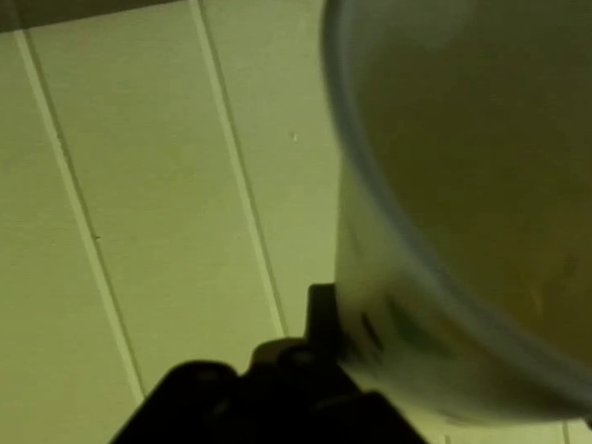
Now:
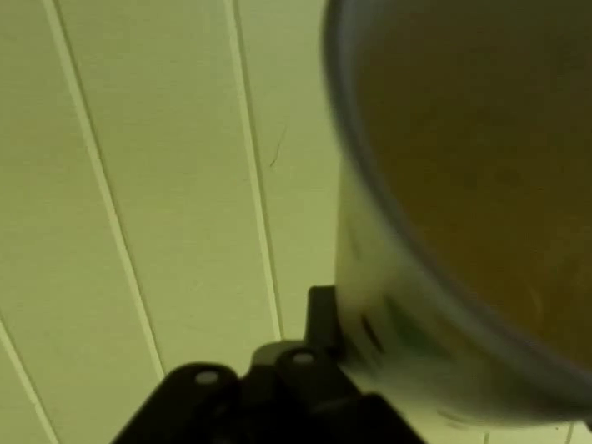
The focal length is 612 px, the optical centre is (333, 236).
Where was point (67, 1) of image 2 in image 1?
[122, 245]
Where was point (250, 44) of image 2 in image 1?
[288, 257]
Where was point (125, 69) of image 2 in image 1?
[175, 298]
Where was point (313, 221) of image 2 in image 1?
hidden
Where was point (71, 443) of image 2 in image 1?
out of view
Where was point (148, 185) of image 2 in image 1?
hidden
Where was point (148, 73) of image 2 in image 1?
[196, 299]
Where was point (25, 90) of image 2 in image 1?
[83, 332]
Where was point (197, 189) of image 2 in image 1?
hidden
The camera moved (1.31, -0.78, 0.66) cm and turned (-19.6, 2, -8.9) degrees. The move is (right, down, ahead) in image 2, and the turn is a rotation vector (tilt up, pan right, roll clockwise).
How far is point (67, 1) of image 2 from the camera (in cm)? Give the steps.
In image 1: (122, 245)
Lens distortion: small
Corrected for the turn = (122, 245) rotated by (19.6, -2, 8.9) degrees = (101, -11)
Disparity in x = 101 - 67 = 34 px
Pixels from centre = 101 - 333 = -232 px
Depth = (focal length · move right - pixels from centre · move ahead) / disparity = (612 · 1.31 - (-232) · 0.66) / 34 = (801.72 - (-153.12)) / 34 = 954.84 / 34 = 28.1 cm
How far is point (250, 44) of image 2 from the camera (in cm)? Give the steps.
In image 1: (288, 257)
Lens distortion: small
Corrected for the turn = (288, 257) rotated by (19.6, -2, 8.9) degrees = (278, 32)
Disparity in x = 278 - 250 = 28 px
Pixels from centre = 278 - 333 = -55 px
Depth = (focal length · move right - pixels from centre · move ahead) / disparity = (612 · 1.31 - (-55) · 0.66) / 28 = (801.72 - (-36.3)) / 28 = 838.02 / 28 = 29.9 cm
